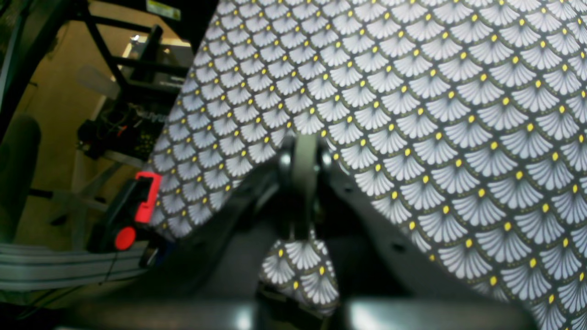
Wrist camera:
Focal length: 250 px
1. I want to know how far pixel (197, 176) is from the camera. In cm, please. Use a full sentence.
Looking through the camera, pixel (197, 176) is about 27.7 cm away.
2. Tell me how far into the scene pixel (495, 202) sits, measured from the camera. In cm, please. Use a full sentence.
Seen from the camera, pixel (495, 202) lies at a depth of 18.7 cm.
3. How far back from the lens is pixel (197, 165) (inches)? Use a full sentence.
Pixel (197, 165) lies at roughly 11.1 in from the camera.
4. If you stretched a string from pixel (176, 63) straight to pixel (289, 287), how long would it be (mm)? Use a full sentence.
Between pixel (176, 63) and pixel (289, 287), the distance is 1074 mm.
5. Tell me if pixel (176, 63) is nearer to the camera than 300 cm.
Yes.
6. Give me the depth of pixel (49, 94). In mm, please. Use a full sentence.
Pixel (49, 94) has a depth from the camera of 1600 mm.
